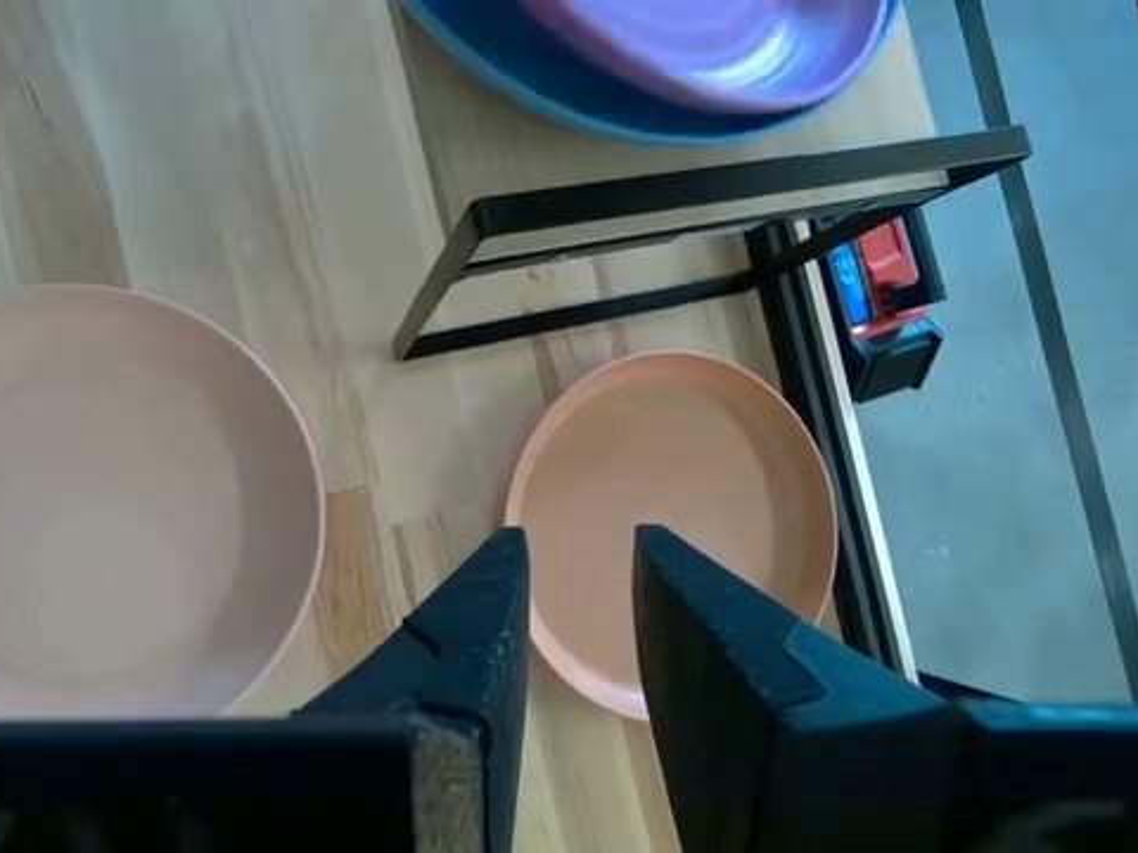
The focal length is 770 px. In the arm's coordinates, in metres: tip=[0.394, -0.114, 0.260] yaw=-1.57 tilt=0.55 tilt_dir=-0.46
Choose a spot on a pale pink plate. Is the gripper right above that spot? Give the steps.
Pale pink plate: at (48, 522)
Spot straight below the gripper: (385, 538)
Gap right in the picture ≈ -0.144 m
Gap up in the picture ≈ 0.007 m
Picture right, in the arm's axes = (cos(yaw), sin(yaw)) = (cos(-1.57), sin(-1.57)) = (0.001, -1.000)
Picture up, in the arm's axes = (-sin(yaw), cos(yaw)) = (1.000, 0.001)
Move = gap right × picture right + gap up × picture up = -0.144 × (0.001, -1.000) + 0.007 × (1.000, 0.001) = (0.007, 0.144) m
New position = tip + move = (0.394, -0.114) + (0.007, 0.144) = (0.401, 0.030) m
Length of the move = √(0.007² + 0.144²) = 0.144 m
Lined up (within 0.02 m)? 0.144 ≥ 0.02, so no
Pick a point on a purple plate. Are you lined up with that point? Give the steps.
Purple plate: at (721, 55)
Spot straight below the gripper: (385, 538)
Gap right in the picture ≈ 0.078 m
Gap up in the picture ≈ 0.146 m
Picture right, in the arm's axes = (cos(yaw), sin(yaw)) = (cos(-1.57), sin(-1.57)) = (0.001, -1.000)
Picture up, in the arm's axes = (-sin(yaw), cos(yaw)) = (1.000, 0.001)
Move = gap right × picture right + gap up × picture up = 0.078 × (0.001, -1.000) + 0.146 × (1.000, 0.001) = (0.146, -0.078) m
New position = tip + move = (0.394, -0.114) + (0.146, -0.078) = (0.540, -0.192) m
Length of the move = √(0.146² + (-0.078)²) = 0.166 m
Lined up (within 0.02 m)? 0.166 ≥ 0.02, so no
